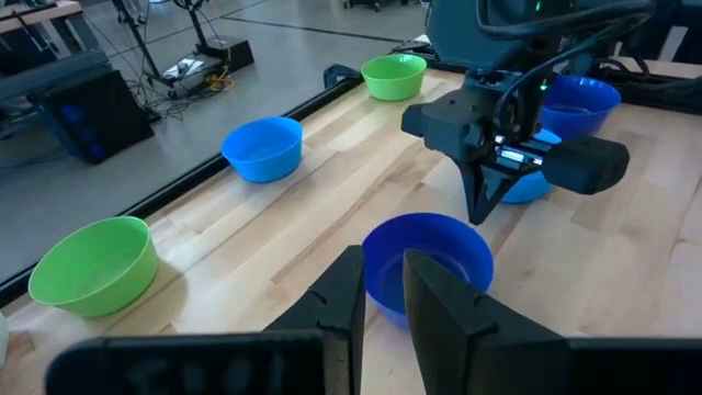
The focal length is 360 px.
Input: Depth of the point at 325,132 from the viewer?
Output: 59.2 cm
Input: From this vantage point, how far off is the point at 174,167?
Output: 219.8 cm
Input: Looking at this photo, what's the depth of the point at 543,251?
Output: 35.7 cm
